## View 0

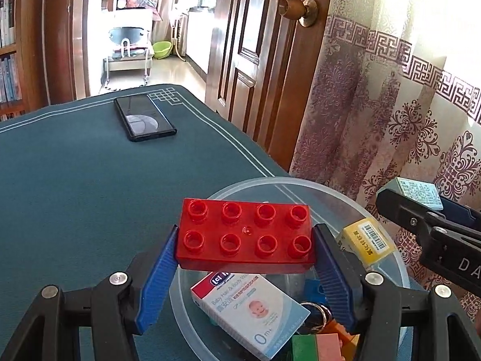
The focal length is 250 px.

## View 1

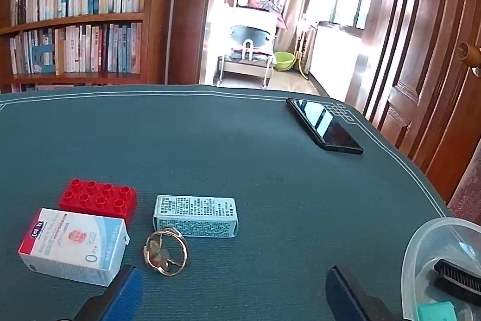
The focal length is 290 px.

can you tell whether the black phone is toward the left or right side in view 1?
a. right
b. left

a

